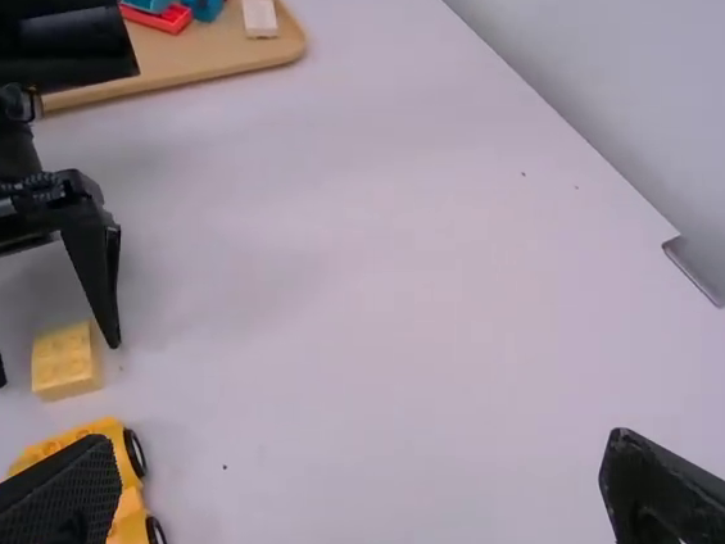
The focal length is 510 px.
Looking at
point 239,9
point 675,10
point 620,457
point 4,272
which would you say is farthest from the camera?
point 239,9

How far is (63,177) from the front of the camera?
0.829 ft

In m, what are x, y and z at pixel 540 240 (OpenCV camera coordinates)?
(0.142, -0.025, 0.404)

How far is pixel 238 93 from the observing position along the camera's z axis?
1.507ft

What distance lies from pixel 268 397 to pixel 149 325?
0.092 meters

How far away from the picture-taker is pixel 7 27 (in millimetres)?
228

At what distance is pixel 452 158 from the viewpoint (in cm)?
44.4

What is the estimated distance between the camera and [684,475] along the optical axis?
0.238 ft

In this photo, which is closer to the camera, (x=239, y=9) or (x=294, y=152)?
(x=294, y=152)

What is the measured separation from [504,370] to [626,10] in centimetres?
33.4

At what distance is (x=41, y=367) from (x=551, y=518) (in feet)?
0.988

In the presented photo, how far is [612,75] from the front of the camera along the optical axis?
464 millimetres

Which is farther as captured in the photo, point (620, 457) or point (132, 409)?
point (132, 409)

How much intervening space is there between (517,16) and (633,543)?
57.0 cm

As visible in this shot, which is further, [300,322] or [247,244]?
[247,244]

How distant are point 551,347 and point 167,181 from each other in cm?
31.1

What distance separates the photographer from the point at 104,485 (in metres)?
0.090

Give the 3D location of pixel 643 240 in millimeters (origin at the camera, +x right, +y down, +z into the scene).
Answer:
(233, -26, 419)

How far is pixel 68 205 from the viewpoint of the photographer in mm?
254

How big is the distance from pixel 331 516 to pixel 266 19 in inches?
18.15

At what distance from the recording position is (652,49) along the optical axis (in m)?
0.426

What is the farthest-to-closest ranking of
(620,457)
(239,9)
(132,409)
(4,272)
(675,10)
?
(239,9) > (675,10) > (4,272) > (132,409) > (620,457)

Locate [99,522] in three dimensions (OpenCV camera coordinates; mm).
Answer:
(-47, 45, 88)
